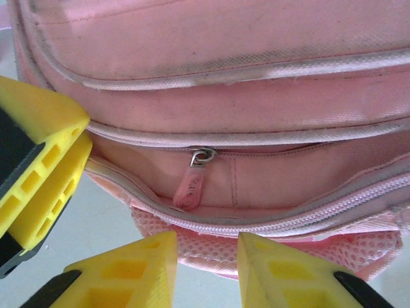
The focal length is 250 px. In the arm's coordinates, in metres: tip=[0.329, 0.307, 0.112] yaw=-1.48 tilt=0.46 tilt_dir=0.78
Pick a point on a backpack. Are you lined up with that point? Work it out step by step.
Backpack: pixel (224, 64)
Going straight down, the gripper lands at: (221, 223)
Error right in the picture ≈ 0.002 m
Error up in the picture ≈ 0.069 m
Picture right, in the arm's axes = (cos(yaw), sin(yaw)) = (cos(-1.48), sin(-1.48)) = (0.091, -0.996)
Picture up, in the arm's axes = (-sin(yaw), cos(yaw)) = (0.996, 0.091)
Move = error right · picture right + error up · picture up = 0.002 · (0.091, -0.996) + 0.069 · (0.996, 0.091) = (0.069, 0.004) m
Goal = tip + move = (0.329, 0.307) + (0.069, 0.004) = (0.398, 0.311) m
Length of the move = √(0.069² + 0.004²) = 0.069 m
Lined up (within 0.02 m)? 0.069 ≥ 0.02, so no
